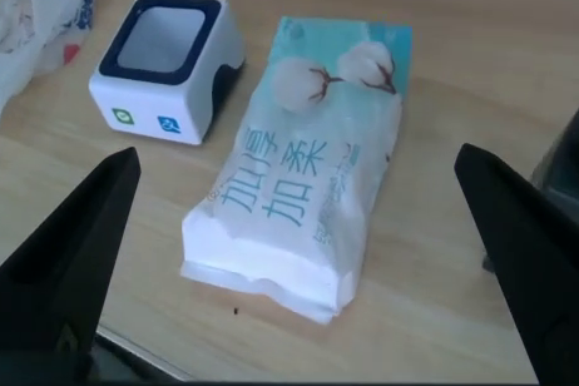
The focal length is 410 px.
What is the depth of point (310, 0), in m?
0.45
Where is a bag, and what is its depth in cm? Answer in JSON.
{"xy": [276, 227], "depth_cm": 24.0}
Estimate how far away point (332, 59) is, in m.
0.30
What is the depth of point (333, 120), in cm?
26.6
